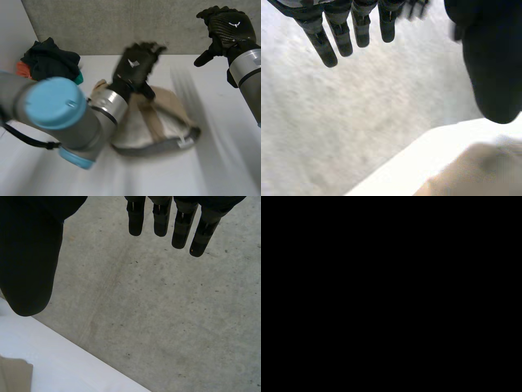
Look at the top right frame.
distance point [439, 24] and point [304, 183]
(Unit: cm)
132.5 cm

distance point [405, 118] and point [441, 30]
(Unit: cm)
82.0 cm

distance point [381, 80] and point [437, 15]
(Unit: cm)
84.6 cm

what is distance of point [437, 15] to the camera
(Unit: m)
1.279 m

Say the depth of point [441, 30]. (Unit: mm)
1248 mm

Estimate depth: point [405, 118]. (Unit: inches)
32.9 in

